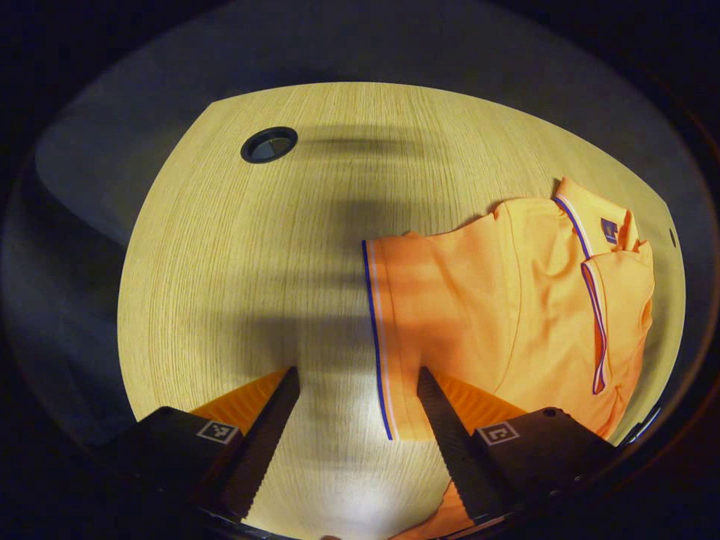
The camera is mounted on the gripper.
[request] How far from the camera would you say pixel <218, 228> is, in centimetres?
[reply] 17.1 centimetres
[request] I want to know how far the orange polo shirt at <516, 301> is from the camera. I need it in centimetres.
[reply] 15.3 centimetres
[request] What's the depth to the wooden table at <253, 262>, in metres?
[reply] 0.163 metres
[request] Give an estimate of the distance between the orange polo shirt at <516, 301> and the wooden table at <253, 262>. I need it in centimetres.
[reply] 19.9 centimetres
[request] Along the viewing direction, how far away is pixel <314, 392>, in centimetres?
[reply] 14.5 centimetres
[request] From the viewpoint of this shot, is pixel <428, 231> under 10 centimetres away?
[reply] no
